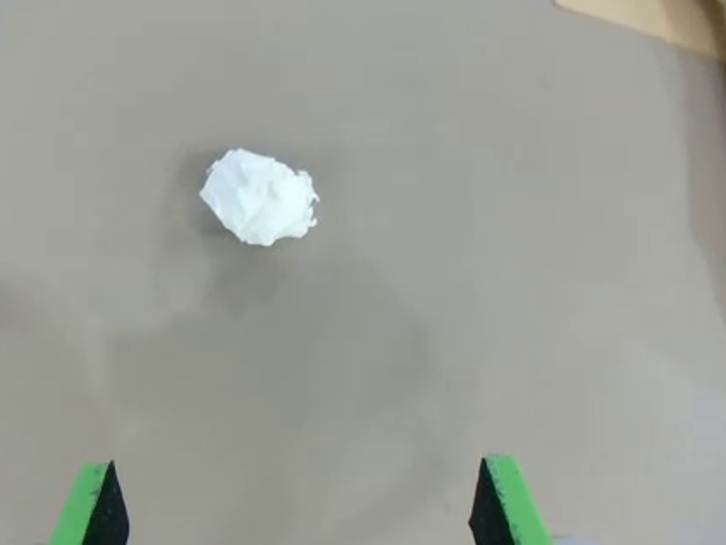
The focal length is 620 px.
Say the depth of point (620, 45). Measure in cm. 34.9 cm
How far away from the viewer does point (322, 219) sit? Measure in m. 0.314 m
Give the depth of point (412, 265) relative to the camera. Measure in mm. 325 mm
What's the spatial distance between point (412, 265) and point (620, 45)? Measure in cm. 19.4 cm
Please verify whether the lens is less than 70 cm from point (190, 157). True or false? true
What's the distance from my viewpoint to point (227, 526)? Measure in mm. 308 mm
